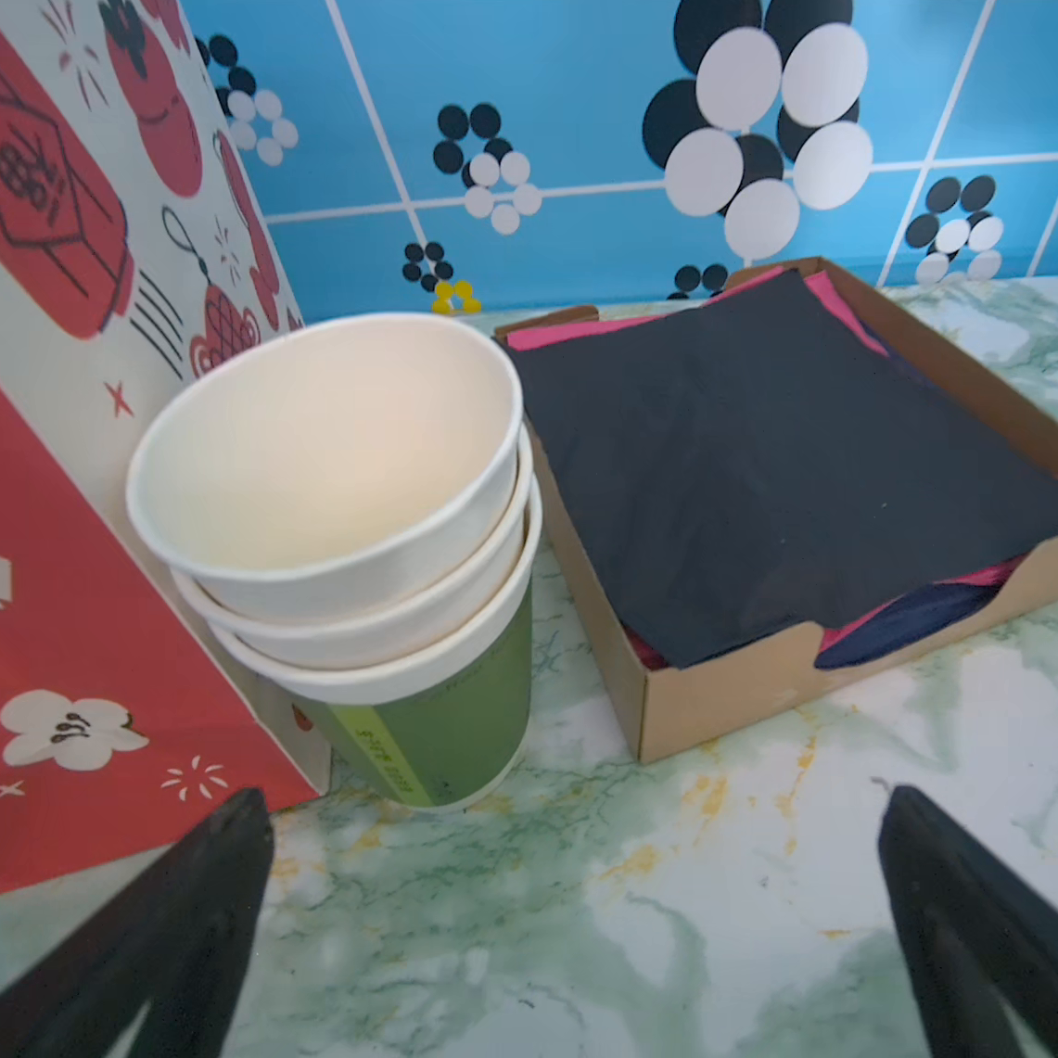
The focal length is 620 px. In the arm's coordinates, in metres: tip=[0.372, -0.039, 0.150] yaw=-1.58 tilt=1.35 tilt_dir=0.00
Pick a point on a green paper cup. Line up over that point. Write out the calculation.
Green paper cup: at (452, 714)
Spot straight below the gripper: (581, 1033)
Gap right in the picture ≈ -0.031 m
Gap up in the picture ≈ 0.050 m
Picture right, in the arm's axes = (cos(yaw), sin(yaw)) = (cos(-1.58), sin(-1.58)) = (-0.009, -1.000)
Picture up, in the arm's axes = (-sin(yaw), cos(yaw)) = (1.000, -0.009)
Move = gap right × picture right + gap up × picture up = -0.031 × (-0.009, -1.000) + 0.050 × (1.000, -0.009) = (0.050, 0.031) m
Target = tip + move = (0.372, -0.039) + (0.050, 0.031) = (0.422, -0.008) m
Distance to move = √(0.050² + 0.031²) = 0.059 m
Lined up before the move (within 0.02 m)? 0.059 ≥ 0.02, so no
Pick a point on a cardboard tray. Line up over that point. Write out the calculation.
Cardboard tray: at (731, 707)
Spot straight below the gripper: (581, 1033)
Gap right in the picture ≈ 0.056 m
Gap up in the picture ≈ 0.079 m
Picture right, in the arm's axes = (cos(yaw), sin(yaw)) = (cos(-1.58), sin(-1.58)) = (-0.009, -1.000)
Picture up, in the arm's axes = (-sin(yaw), cos(yaw)) = (1.000, -0.009)
Move = gap right × picture right + gap up × picture up = 0.056 × (-0.009, -1.000) + 0.079 × (1.000, -0.009) = (0.078, -0.057) m
Target = tip + move = (0.372, -0.039) + (0.078, -0.057) = (0.450, -0.096) m
Distance to move = √(0.078² + (-0.057)²) = 0.097 m
Lined up before the move (within 0.02 m)? 0.097 ≥ 0.02, so no
